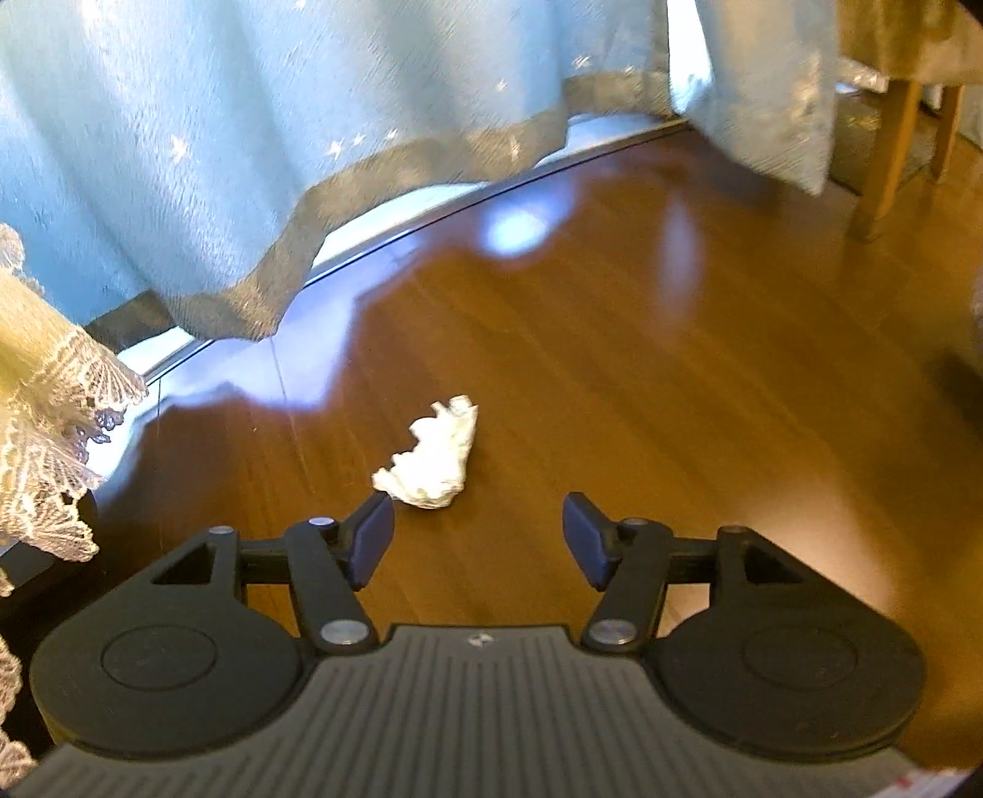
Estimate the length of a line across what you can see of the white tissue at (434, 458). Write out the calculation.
Physical span ≈ 6.8 cm
Opposite edges: (403, 501), (475, 405)
Span in the image = √((475 - 403)² + (501 - 405)²) = 120 px
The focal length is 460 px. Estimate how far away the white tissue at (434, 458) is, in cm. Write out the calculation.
Depth = focal length · physical span / span in the image = 460 · 6.8 / 120 = 26.1 cm
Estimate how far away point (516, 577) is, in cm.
22.9
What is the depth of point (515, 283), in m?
0.373
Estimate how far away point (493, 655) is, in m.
0.055
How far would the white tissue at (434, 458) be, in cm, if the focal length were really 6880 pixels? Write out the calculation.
Depth = focal length · physical span / span in the image = 6880 · 6.8 / 120 = 389.9 cm
